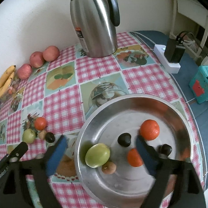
please estimate depth for the steel thermos jug at column 94, row 27
(Unit: inches) about 8.1 inches
how far is it the brown fruit at column 109, row 167 to the steel thermos jug at column 94, row 27
(Unit: inches) about 13.0 inches
Check: the white power strip at column 172, row 67 nearer than 6.1 inches to camera? (yes/no) no
How far does the camera sit from the steel bowl at column 132, row 97 (inches)? about 7.3 inches
